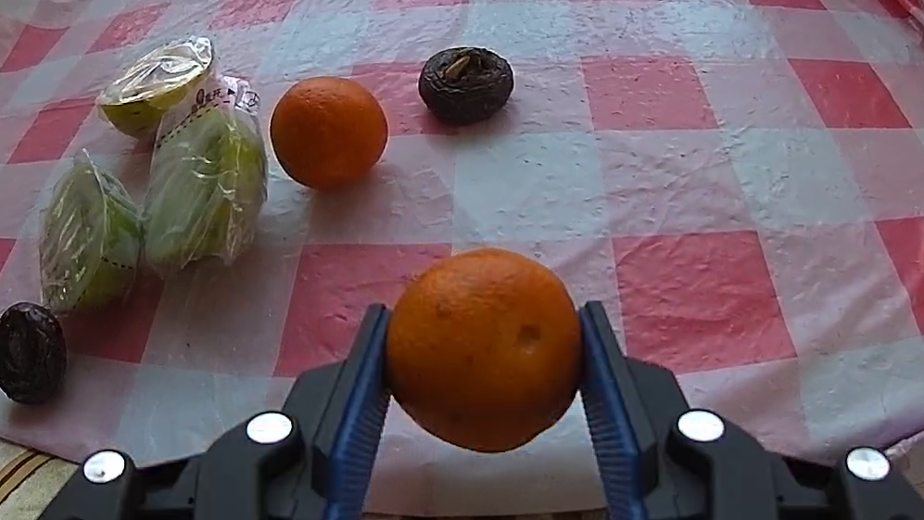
**If this photo were rotated 180 degrees, which would then sit nearer the top edge, the dark fruit located at (x=462, y=82) or the firm orange located at (x=482, y=333)?**
The firm orange.

**If a sensor reports each object's distance from the lens in meters, which reading would be lower, the dark fruit located at (x=462, y=82) or the firm orange located at (x=482, y=333)?**
The firm orange.

